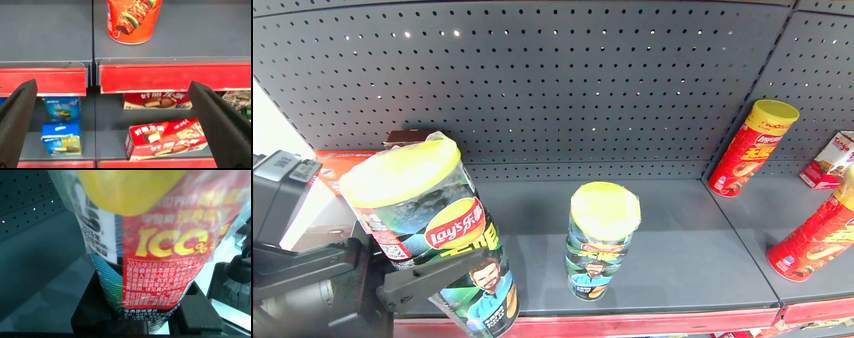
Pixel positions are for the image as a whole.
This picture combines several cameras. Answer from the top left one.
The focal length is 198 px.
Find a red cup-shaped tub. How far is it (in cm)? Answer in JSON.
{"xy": [134, 11], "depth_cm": 27.1}
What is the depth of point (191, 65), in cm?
28.6
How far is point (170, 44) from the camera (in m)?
0.30
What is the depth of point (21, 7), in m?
0.34
